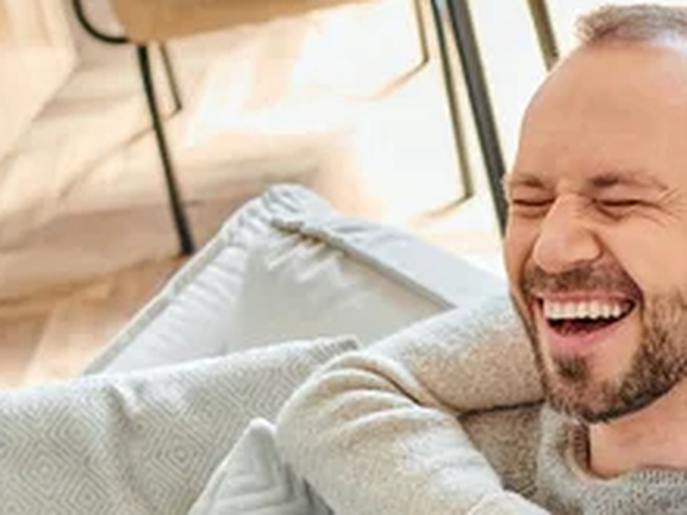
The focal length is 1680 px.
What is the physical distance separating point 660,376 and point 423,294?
43cm

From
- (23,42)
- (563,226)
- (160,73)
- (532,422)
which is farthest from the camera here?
(160,73)

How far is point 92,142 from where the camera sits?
298 cm

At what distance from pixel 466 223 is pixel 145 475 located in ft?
4.34

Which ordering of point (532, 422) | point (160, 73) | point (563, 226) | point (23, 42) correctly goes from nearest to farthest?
point (563, 226), point (532, 422), point (23, 42), point (160, 73)

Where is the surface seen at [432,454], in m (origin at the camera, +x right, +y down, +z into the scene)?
(0.06, 0.12, 1.06)

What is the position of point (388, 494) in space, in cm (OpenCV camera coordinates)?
(3, 15, 105)

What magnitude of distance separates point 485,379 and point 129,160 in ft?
5.96

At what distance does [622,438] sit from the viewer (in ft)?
3.49

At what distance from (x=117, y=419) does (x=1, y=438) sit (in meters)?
0.08

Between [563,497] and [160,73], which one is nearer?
[563,497]

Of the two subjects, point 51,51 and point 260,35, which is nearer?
point 51,51

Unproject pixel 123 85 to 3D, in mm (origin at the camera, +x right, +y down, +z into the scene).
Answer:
(-400, -316, 3177)

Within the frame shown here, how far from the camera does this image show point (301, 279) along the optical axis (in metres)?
1.45

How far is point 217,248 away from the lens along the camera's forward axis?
1547 millimetres

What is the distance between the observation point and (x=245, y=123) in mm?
2936

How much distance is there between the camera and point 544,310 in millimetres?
993

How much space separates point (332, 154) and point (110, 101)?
1.80ft

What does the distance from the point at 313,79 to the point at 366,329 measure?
1.70m

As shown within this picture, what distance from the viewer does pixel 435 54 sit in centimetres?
303

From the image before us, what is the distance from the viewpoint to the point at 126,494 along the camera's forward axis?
4.07 ft

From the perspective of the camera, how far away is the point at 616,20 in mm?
1013

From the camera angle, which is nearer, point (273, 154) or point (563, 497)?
point (563, 497)
